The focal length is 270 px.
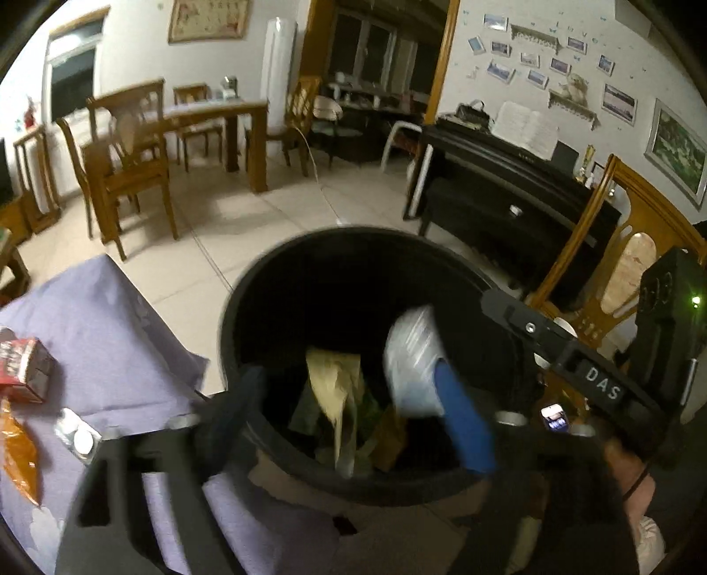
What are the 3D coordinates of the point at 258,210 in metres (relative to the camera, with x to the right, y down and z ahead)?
(-0.627, -0.612, 1.792)

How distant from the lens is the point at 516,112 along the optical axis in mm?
1142

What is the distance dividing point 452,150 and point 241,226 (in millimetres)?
1411

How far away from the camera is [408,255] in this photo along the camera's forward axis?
0.302 metres

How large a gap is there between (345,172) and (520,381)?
2806 millimetres

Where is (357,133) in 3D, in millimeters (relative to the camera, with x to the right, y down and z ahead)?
(106, -1773, 2583)

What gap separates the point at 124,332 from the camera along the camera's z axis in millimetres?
162

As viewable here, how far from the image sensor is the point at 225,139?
2.129 m

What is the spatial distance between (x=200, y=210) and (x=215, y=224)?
0.912 feet

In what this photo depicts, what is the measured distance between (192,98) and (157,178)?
2.017 m

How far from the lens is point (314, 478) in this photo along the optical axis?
0.116 meters

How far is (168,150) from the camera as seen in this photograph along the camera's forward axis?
2.268 meters

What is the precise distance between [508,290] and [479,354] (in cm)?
157.9

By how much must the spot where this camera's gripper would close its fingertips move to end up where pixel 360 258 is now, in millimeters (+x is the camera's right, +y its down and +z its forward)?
(15, -77, 170)

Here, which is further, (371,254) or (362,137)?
(362,137)

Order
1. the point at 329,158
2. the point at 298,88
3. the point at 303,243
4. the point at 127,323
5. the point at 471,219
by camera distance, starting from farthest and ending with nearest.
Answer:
the point at 329,158, the point at 298,88, the point at 471,219, the point at 303,243, the point at 127,323

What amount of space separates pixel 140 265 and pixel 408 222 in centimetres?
185.5

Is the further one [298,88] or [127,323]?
[298,88]

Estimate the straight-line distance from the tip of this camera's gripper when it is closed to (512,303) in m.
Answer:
0.108

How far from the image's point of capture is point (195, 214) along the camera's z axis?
1.658m

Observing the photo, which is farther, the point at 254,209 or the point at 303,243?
the point at 254,209

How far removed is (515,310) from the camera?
144 mm

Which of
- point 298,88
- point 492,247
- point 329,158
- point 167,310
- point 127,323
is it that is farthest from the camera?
point 329,158

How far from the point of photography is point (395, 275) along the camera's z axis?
1.036 feet

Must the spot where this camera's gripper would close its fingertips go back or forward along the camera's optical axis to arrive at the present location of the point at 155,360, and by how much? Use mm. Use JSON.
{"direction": "forward", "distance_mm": 24}

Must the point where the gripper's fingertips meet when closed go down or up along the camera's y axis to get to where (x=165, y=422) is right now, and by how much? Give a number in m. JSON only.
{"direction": "down", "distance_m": 0.040}

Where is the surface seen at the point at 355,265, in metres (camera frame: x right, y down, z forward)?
(0.008, -0.035, 0.303)
